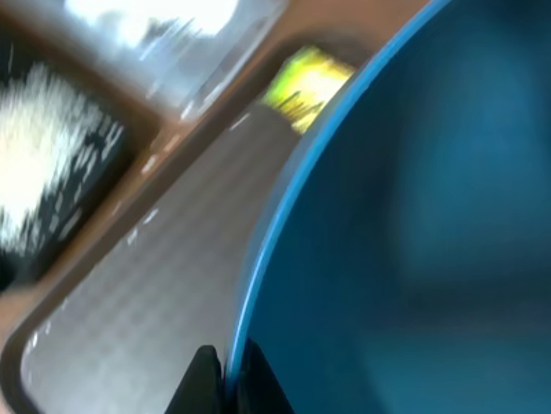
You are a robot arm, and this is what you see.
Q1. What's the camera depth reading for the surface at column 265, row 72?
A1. Approx. 0.378 m

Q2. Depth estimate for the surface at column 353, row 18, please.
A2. Approx. 0.395 m

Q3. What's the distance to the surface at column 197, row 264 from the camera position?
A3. Approx. 0.353 m

